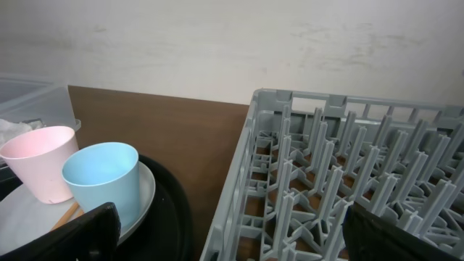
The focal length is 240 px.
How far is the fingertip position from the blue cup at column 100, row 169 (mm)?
Close to 252 millimeters.
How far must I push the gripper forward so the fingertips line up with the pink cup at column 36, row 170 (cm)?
Roughly 15.4 centimeters.
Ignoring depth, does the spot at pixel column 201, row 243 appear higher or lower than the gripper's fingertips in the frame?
The spot at pixel column 201, row 243 is lower in the frame.
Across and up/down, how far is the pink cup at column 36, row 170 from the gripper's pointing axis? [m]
Go 0.227 meters left and 0.085 meters down.
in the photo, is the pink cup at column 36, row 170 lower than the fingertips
No.
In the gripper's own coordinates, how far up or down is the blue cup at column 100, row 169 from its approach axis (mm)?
Move the gripper 93 millimeters down.
